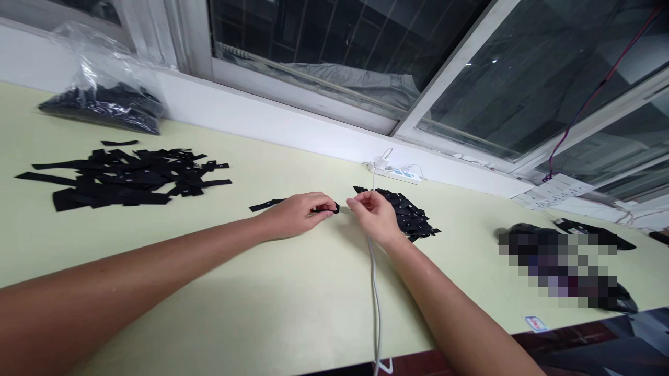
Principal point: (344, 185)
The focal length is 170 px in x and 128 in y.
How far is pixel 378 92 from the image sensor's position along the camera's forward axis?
2.440ft

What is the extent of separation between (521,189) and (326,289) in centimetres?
129.6

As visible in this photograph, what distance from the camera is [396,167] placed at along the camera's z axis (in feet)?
2.314

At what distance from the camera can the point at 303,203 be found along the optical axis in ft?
0.852

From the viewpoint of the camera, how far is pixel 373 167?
61.8 centimetres

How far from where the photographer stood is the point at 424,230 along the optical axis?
415mm

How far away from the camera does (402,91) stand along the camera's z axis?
718 mm

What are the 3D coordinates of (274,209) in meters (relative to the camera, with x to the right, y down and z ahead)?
(-0.105, 0.047, 0.251)

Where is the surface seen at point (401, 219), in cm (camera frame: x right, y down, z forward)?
(14.0, 10.8, 40.7)

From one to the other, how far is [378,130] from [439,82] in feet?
0.839

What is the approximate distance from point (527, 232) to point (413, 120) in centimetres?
57.5

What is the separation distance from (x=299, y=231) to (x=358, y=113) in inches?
23.14

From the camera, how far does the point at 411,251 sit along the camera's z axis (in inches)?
9.76

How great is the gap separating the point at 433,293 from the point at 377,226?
12.9 centimetres

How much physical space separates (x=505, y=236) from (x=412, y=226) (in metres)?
0.322

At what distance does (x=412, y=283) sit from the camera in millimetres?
239

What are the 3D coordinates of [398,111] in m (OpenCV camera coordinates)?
(0.244, -0.440, 0.744)

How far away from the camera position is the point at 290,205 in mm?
255
